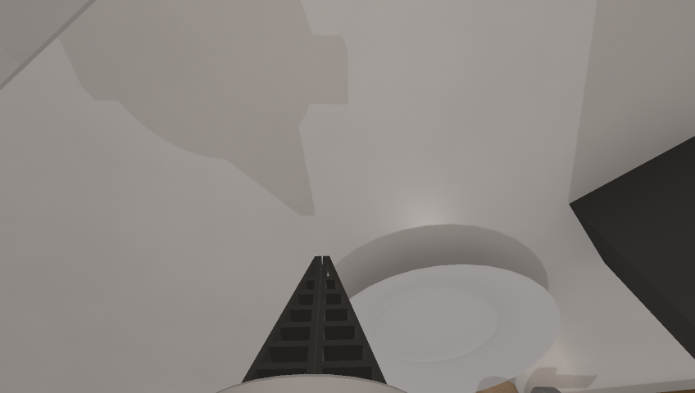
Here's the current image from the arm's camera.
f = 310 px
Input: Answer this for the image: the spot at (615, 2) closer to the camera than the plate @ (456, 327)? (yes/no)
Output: yes
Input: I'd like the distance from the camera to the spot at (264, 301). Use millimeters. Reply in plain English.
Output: Close to 208 mm.
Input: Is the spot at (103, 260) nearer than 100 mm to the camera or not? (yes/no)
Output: no
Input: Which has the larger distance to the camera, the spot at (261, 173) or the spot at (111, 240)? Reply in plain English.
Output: The spot at (111, 240), by depth.
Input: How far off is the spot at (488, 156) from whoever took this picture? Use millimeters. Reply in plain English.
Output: The camera is 149 mm from the spot at (488, 156).
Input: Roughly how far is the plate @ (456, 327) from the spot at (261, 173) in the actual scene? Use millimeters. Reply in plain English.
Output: About 170 mm apart.
